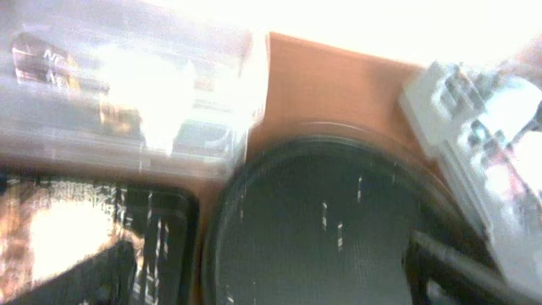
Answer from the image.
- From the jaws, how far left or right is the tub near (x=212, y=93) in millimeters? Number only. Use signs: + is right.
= -82
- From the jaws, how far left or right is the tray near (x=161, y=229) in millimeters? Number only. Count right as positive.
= -106
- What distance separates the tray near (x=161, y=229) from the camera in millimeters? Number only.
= 265
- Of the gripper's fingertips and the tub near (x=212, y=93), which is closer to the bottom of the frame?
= the gripper's fingertips
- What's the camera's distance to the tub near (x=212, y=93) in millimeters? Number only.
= 378
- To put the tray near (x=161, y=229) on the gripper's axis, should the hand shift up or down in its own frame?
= down
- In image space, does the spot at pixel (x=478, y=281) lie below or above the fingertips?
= below
